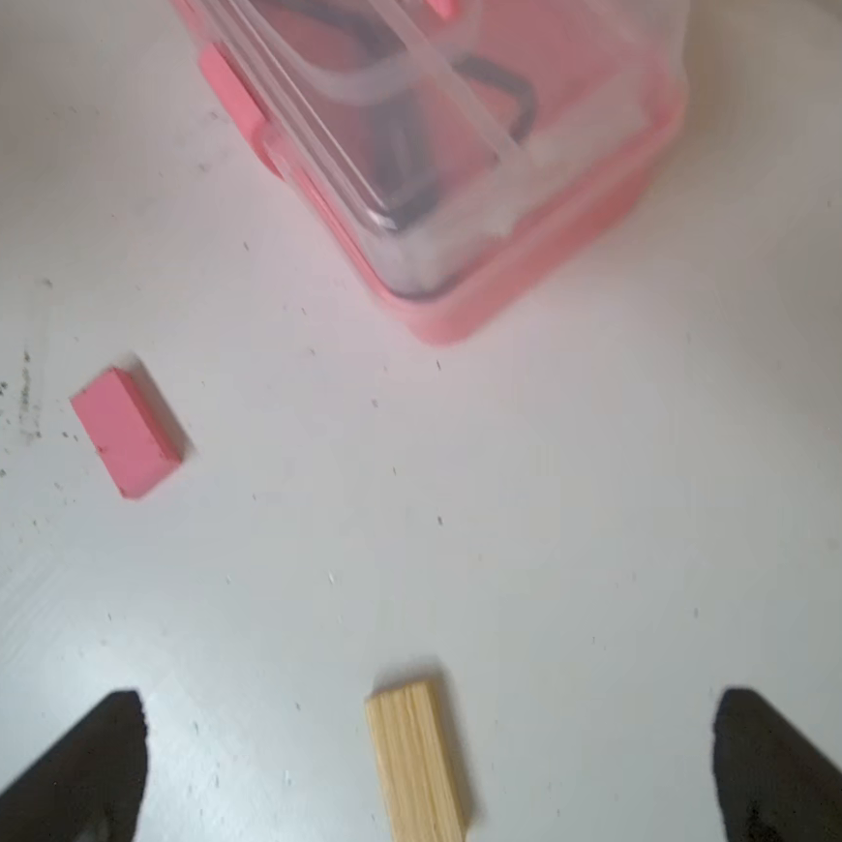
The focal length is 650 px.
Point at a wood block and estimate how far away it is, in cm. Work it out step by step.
Location: (402, 711)
Edge pixels: (380, 780), (450, 764)
Span in the image = sqrt((450 - 380)**2 + (780 - 764)**2) = 72 px
Actual span ~ 3.2 cm
Depth = focal length * actual span / span in the image = 650 * 3.2 / 72 = 28.9 cm
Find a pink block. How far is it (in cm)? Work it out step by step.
Location: (131, 441)
Edge pixels: (94, 381), (157, 484)
Span in the image = sqrt((157 - 94)**2 + (484 - 381)**2) = 121 px
Actual span ~ 6.3 cm
Depth = focal length * actual span / span in the image = 650 * 6.3 / 121 = 33.8 cm
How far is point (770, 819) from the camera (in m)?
0.084
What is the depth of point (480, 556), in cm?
30.9
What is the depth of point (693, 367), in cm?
31.9
